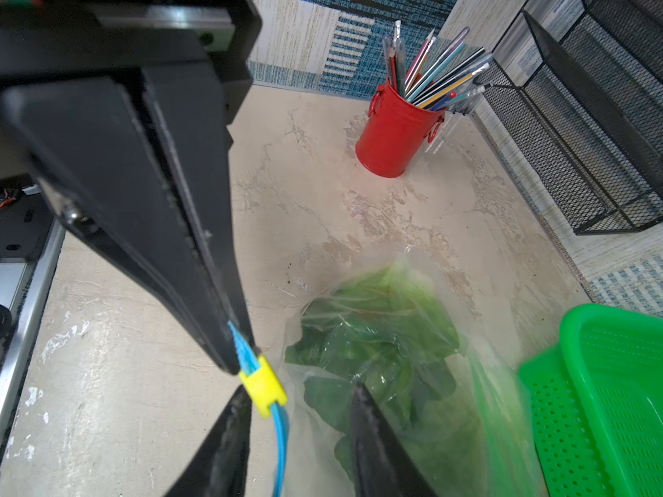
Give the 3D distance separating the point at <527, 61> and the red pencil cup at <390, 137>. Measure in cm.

Roughly 39.7 cm.

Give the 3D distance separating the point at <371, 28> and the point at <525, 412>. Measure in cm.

Roughly 60.8 cm.

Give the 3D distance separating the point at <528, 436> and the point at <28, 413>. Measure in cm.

Roughly 47.0 cm.

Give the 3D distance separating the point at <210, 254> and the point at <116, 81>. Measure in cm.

Roughly 4.4 cm.

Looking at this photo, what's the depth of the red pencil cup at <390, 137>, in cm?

41.6 cm or so.

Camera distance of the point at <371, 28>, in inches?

About 21.1 in.

